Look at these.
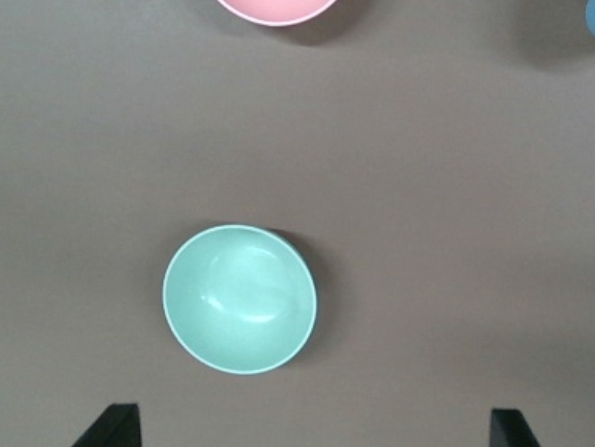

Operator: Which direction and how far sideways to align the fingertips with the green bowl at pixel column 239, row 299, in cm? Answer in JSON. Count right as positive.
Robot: {"right_cm": -9.9}
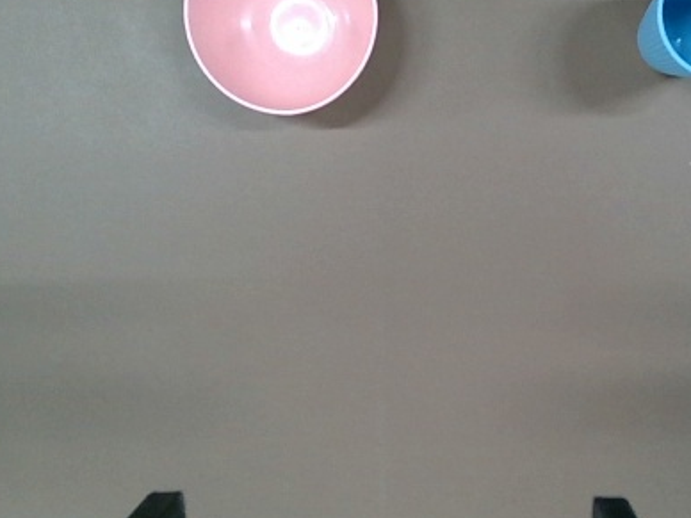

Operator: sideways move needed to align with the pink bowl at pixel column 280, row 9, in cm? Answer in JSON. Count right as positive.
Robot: {"right_cm": -10.6}
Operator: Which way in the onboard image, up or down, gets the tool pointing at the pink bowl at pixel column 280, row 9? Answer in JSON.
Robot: {"result": "up"}
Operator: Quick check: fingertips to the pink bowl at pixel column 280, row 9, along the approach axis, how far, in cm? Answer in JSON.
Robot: {"result_cm": 38.0}
